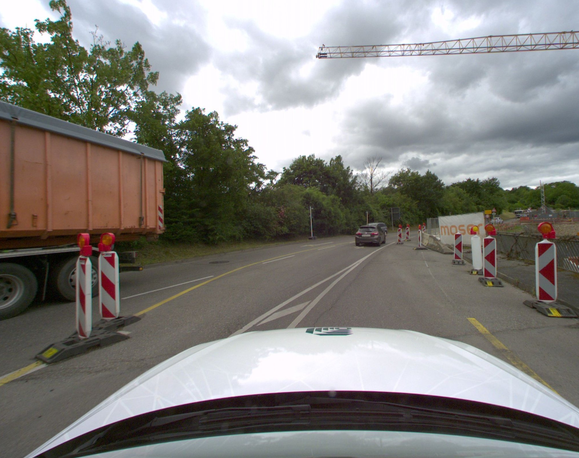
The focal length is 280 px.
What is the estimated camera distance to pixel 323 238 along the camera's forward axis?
2663 cm

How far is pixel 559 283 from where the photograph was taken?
535cm

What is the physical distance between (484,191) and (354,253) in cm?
7805

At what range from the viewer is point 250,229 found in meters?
21.2

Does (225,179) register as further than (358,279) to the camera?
Yes

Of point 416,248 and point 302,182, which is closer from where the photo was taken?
point 416,248

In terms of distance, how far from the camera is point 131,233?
8.05 meters

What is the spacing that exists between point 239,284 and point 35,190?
14.7ft

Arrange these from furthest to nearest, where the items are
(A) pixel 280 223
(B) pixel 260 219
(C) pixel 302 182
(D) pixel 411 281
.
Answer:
(C) pixel 302 182 → (A) pixel 280 223 → (B) pixel 260 219 → (D) pixel 411 281

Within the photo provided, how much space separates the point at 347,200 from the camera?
36.1 metres

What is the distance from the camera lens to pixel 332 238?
27.6 metres

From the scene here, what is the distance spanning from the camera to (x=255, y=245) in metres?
20.3

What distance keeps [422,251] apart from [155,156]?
44.2ft

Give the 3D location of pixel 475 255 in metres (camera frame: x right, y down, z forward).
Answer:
(6.01, 0.85, 8.30)

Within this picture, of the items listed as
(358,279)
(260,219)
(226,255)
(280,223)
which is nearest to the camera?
(358,279)

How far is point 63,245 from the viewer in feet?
22.4

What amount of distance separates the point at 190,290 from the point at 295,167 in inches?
1306

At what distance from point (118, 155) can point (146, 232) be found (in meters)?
2.36

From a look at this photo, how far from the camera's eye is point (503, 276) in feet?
22.2

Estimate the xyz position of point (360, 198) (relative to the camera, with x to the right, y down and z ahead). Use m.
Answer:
(9.59, -4.09, 36.33)

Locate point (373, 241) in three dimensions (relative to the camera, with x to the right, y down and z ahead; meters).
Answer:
(5.86, 0.85, 18.55)

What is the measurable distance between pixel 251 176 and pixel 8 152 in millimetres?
21935
